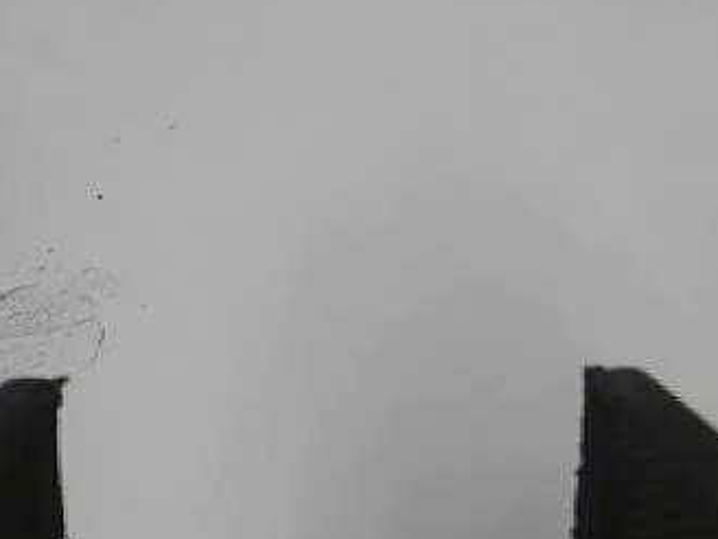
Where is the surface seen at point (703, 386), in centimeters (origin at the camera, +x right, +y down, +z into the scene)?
(12.3, 4.2, 39.1)

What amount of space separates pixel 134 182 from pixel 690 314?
0.740 ft

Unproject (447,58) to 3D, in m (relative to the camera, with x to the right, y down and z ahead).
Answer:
(0.040, -0.095, 0.481)

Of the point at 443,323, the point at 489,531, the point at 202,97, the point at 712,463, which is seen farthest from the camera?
the point at 202,97

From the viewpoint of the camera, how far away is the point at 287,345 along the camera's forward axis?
0.399 meters

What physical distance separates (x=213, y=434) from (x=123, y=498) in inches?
1.45

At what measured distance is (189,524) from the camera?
1.185ft

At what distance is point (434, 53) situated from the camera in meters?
0.482

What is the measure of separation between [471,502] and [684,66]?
0.229 metres

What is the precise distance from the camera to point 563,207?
1.427 feet

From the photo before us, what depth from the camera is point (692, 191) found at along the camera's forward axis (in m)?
0.440

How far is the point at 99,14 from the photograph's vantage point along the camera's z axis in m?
0.496

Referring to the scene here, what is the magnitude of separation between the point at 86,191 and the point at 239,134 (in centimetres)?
6.8

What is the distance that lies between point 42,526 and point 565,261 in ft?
1.087

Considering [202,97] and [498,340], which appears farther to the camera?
[202,97]

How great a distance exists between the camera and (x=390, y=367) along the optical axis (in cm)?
39.4

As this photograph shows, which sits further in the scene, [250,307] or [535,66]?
[535,66]

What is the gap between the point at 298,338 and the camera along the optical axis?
40.0 centimetres

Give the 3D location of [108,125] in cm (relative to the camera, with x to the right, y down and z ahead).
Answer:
(-10.8, -6.2, 45.7)

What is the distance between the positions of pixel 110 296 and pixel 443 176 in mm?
143

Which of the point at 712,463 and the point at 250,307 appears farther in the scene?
the point at 250,307

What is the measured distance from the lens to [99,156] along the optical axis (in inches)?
17.64

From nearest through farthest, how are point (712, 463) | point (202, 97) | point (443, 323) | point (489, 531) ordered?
point (712, 463)
point (489, 531)
point (443, 323)
point (202, 97)
